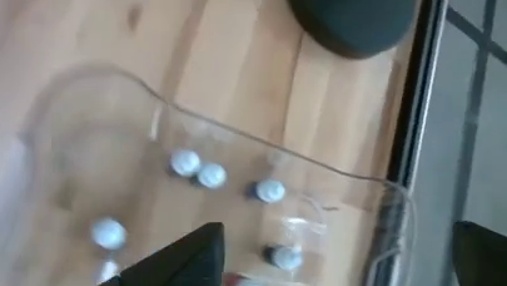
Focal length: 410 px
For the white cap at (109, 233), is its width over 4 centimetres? Nope
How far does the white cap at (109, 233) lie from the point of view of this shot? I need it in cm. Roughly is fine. Estimated at 26 centimetres.
